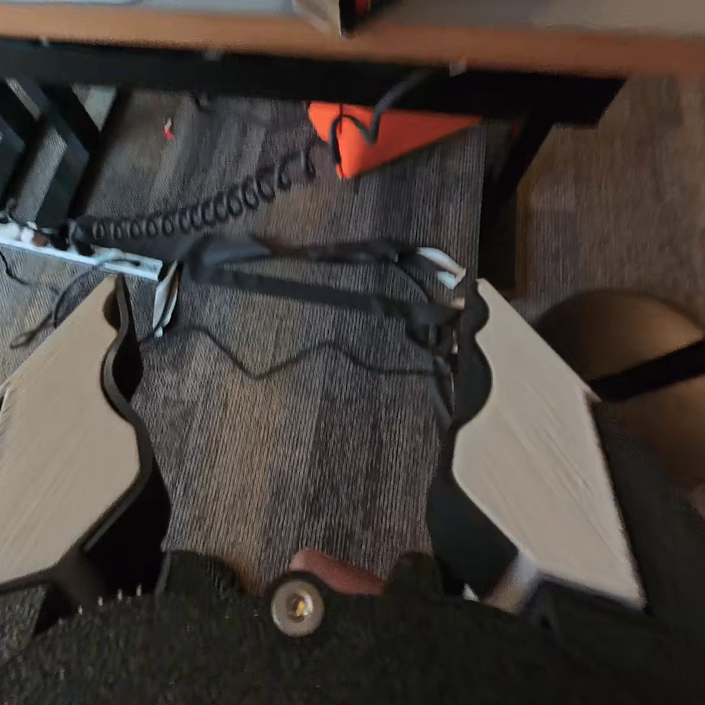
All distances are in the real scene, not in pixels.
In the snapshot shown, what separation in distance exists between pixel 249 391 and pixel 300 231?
0.392m

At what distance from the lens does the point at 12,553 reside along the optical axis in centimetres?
5.8

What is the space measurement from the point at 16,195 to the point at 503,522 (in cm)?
136.8

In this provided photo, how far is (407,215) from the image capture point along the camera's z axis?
105.1 cm

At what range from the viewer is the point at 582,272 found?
103.0 cm

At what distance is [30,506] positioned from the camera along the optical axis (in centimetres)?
6.3

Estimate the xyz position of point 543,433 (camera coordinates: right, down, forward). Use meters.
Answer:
(0.033, 0.014, 0.086)

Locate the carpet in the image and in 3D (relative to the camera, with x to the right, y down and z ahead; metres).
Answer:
(283, 451), at (-0.142, 0.190, 0.892)

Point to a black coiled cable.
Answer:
[202,214]

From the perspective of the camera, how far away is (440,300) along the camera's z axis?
39.06 inches

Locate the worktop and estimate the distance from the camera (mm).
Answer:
[399, 46], 350 mm

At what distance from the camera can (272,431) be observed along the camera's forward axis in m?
0.901

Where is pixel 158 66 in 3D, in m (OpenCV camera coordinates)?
(-0.210, -0.310, 0.438)

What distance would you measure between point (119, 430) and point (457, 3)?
410mm

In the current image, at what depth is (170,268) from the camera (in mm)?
970

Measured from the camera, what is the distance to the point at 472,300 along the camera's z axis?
0.125m
